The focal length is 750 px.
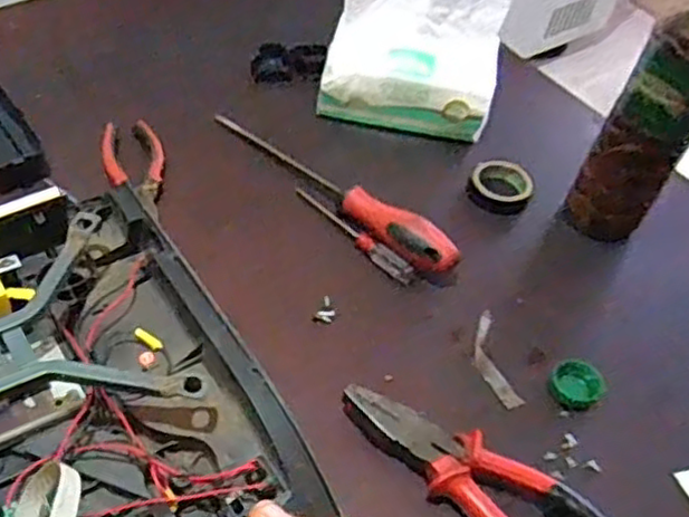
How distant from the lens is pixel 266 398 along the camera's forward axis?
1.378 feet

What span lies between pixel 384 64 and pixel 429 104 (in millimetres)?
51

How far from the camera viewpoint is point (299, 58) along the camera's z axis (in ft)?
2.436

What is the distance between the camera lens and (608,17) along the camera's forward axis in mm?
2194

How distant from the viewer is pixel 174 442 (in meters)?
0.429

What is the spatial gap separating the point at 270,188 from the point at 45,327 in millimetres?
228

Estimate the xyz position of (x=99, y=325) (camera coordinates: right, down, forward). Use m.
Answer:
(-0.157, 0.043, 0.465)

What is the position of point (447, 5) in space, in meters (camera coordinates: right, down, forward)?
(0.080, -0.206, 0.674)

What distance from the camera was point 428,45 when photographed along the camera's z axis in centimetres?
68.1

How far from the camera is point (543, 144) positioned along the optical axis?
2.690 ft

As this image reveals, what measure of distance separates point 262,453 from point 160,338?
0.102m

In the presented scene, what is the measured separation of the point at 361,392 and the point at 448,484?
77mm

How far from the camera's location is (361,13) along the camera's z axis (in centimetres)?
68.5

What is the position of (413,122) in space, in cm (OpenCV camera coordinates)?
(5.6, -11.6, 69.5)

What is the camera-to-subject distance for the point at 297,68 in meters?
0.739

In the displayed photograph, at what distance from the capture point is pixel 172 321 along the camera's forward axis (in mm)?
466

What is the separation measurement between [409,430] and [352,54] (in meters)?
0.359
